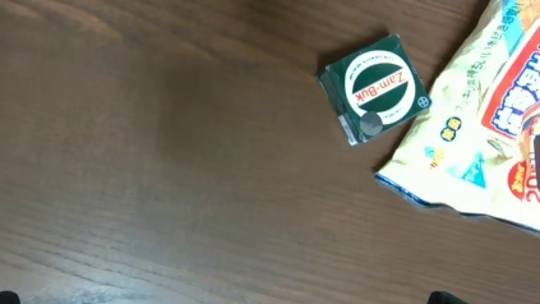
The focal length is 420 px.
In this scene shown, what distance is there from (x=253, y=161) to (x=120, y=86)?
114mm

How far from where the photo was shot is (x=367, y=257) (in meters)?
0.332

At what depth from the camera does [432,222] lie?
0.348 meters

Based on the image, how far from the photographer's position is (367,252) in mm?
332

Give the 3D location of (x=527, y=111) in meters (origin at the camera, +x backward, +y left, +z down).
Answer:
(-0.319, -0.182, -0.028)

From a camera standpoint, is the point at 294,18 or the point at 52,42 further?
the point at 294,18

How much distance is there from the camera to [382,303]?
331 mm

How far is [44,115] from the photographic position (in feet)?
0.922

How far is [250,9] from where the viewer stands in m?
0.328

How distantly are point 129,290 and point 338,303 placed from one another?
15.9 cm

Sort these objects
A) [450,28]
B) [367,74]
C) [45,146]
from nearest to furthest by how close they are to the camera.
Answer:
[45,146], [367,74], [450,28]

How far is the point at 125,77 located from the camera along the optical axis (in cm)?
29.8

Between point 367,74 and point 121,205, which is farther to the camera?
point 367,74

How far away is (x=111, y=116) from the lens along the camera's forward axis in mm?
293

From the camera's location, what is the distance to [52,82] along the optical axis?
0.285 meters

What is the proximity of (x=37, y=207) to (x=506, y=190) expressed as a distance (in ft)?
1.121

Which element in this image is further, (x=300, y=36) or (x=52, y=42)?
(x=300, y=36)

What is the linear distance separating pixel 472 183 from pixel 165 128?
0.766ft

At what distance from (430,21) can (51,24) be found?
0.301 m

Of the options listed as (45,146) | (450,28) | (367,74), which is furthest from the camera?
(450,28)

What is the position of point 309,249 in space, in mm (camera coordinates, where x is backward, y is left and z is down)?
(-321, -29, 75)

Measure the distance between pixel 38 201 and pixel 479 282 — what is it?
0.349 meters

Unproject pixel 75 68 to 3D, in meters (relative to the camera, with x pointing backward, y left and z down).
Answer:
(-0.290, 0.142, -0.061)
